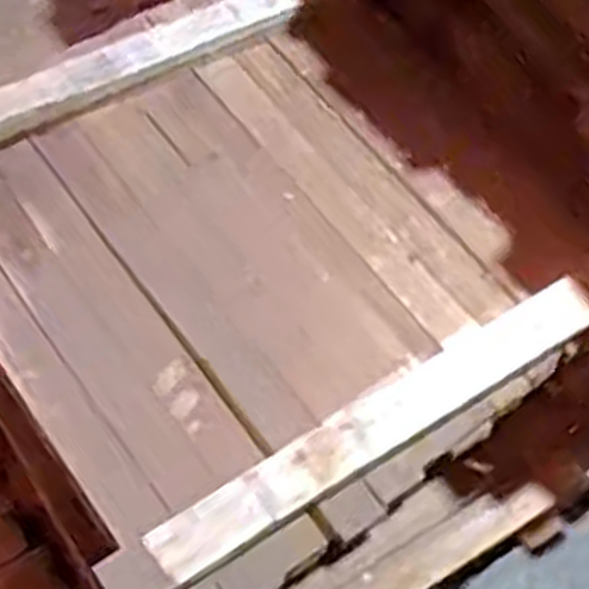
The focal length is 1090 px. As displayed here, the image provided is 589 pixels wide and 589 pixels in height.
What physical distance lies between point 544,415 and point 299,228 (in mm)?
277

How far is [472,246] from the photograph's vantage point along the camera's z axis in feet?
3.143

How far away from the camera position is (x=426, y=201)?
37.61 inches

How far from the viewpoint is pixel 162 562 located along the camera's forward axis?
2.390 ft

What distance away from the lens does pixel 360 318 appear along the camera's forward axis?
931 millimetres

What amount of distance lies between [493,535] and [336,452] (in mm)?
273

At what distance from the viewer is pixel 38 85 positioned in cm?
93.6

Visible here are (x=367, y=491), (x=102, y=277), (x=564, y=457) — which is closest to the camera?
(x=367, y=491)

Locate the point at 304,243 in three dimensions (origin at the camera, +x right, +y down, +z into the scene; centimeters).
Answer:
(0.9, -4.4, 93.2)

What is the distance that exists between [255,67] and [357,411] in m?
0.354

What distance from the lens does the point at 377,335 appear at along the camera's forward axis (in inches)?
36.77

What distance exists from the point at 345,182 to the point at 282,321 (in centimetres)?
13.6

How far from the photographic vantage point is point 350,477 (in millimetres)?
789

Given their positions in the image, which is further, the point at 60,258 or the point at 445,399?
the point at 60,258

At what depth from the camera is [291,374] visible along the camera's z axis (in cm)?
93.7

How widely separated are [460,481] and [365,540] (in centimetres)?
10.4

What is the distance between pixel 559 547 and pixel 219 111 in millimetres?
616

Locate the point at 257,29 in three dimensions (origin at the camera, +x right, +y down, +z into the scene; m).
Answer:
(-0.035, -0.246, 1.001)

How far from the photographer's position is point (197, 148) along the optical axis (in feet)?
3.175

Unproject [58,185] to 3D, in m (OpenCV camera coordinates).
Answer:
(-0.203, -0.094, 0.932)

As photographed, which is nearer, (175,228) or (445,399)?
(445,399)

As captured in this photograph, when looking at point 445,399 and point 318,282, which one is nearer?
point 445,399

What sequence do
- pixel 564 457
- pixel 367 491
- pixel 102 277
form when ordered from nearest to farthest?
pixel 367 491
pixel 102 277
pixel 564 457
